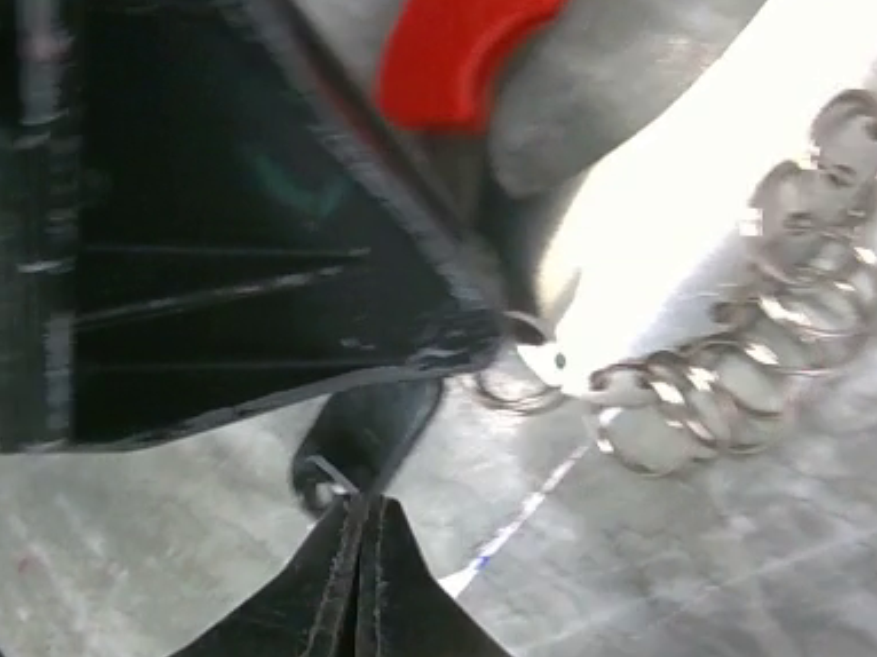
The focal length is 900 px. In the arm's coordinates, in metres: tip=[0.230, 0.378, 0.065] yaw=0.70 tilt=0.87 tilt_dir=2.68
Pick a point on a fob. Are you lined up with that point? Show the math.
Fob: pixel (376, 438)
Spot straight below the gripper: (476, 469)
Offset right in the image ≈ -0.024 m
Offset up in the image ≈ 0.006 m
Image right, in the arm's axes = (cos(yaw), sin(yaw)) = (cos(0.70), sin(0.70)) = (0.765, 0.644)
Image up, in the arm's axes = (-sin(yaw), cos(yaw)) = (-0.644, 0.765)
Move = offset right × image right + offset up × image up = -0.024 × (0.765, 0.644) + 0.006 × (-0.644, 0.765) = (-0.022, -0.011) m
Goal = tip + move = (0.230, 0.378) + (-0.022, -0.011) = (0.208, 0.367) m
Length of the move = √((-0.022)² + (-0.011)²) = 0.025 m
Lined up (within 0.02 m)? 0.025 ≥ 0.02, so no
